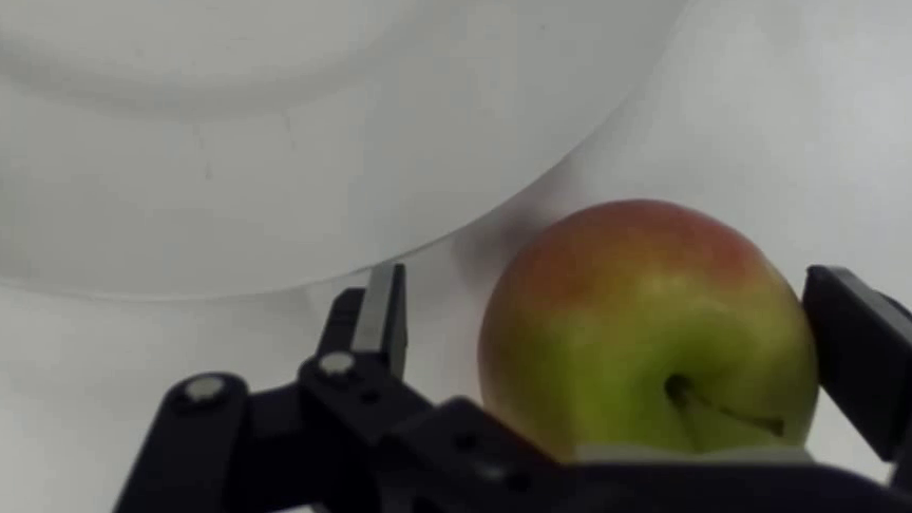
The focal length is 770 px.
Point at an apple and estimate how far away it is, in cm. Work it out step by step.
Pixel: (645, 327)
Edges: (480, 330), (811, 330)
Apparent size = 811 − 480 = 331 px
Physical size ≈ 6.6 cm
Distance = focal length × physical size / apparent size = 770 × 6.6 / 331 = 15.4 cm
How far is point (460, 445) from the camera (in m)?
0.09
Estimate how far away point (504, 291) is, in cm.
16.5
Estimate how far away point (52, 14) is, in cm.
18.4
